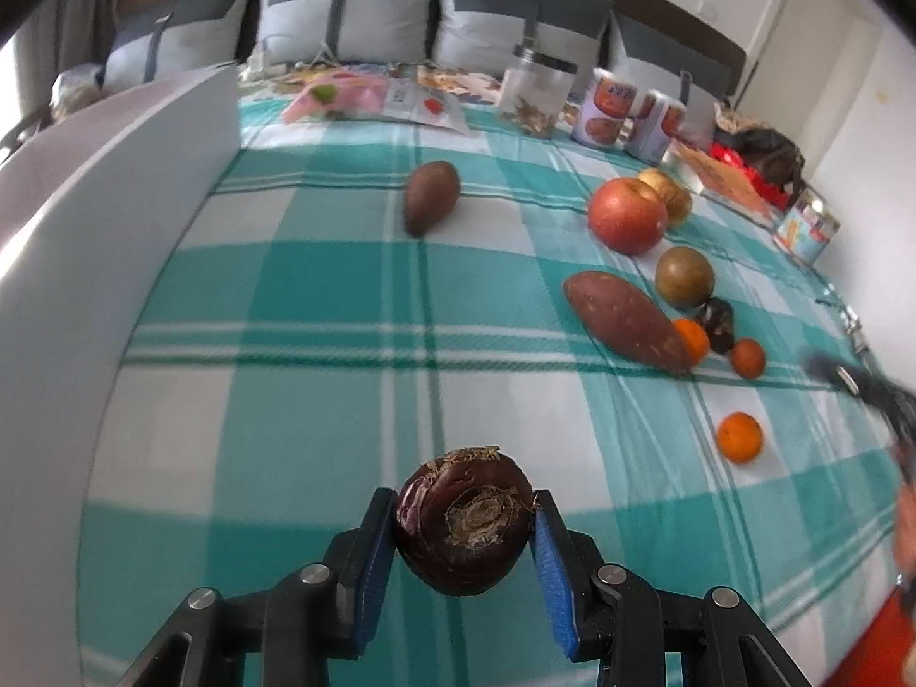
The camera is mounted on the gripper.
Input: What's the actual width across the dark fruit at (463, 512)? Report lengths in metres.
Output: 0.041 metres.
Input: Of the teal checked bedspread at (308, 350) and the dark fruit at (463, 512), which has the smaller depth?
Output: The dark fruit.
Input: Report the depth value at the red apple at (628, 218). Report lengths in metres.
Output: 0.259 metres.
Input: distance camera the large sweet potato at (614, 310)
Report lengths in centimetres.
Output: 20.4 centimetres.
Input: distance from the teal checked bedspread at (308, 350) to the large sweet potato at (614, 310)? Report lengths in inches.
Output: 6.5 inches.
